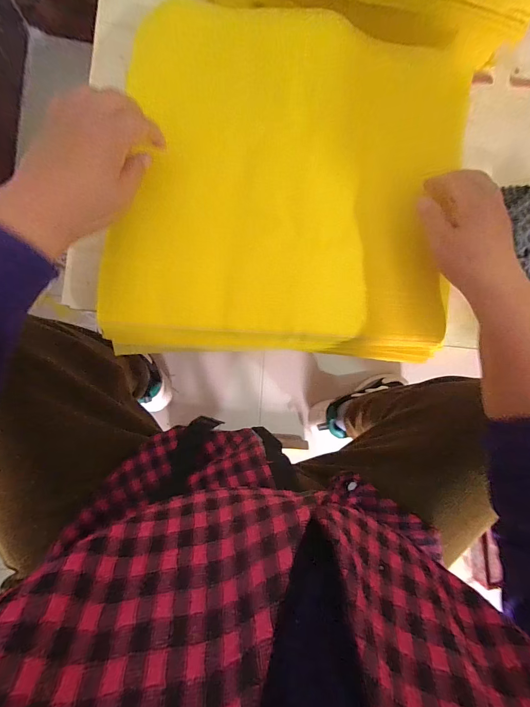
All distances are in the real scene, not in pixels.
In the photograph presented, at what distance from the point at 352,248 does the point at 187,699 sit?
13.22 inches

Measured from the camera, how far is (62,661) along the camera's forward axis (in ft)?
0.424

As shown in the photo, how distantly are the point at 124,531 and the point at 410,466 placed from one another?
0.350 meters

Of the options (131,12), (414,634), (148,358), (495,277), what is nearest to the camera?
(414,634)

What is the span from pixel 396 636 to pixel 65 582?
0.168m

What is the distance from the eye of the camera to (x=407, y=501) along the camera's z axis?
40.2 centimetres

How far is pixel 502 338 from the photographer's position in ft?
0.829

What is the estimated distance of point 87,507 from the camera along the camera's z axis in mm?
315

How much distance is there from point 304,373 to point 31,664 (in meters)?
0.684

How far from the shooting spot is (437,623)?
0.578 feet

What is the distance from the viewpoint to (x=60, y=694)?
12.1 centimetres

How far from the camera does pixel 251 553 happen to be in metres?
0.176

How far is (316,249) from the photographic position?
316 mm

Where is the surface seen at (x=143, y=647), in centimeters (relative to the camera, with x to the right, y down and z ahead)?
(-5.3, 12.7, 14.1)

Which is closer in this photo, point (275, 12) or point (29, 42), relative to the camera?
point (275, 12)

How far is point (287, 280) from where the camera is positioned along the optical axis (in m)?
0.316

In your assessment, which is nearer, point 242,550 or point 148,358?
point 242,550

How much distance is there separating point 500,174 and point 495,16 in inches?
6.37

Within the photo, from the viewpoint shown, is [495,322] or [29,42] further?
[29,42]

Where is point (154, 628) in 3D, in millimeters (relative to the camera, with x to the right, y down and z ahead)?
(-50, 124, 148)

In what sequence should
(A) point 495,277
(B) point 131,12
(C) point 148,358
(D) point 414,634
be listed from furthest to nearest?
(C) point 148,358 → (B) point 131,12 → (A) point 495,277 → (D) point 414,634

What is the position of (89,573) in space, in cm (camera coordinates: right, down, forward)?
(-8.7, 10.8, 16.1)

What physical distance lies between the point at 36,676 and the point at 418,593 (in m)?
0.192
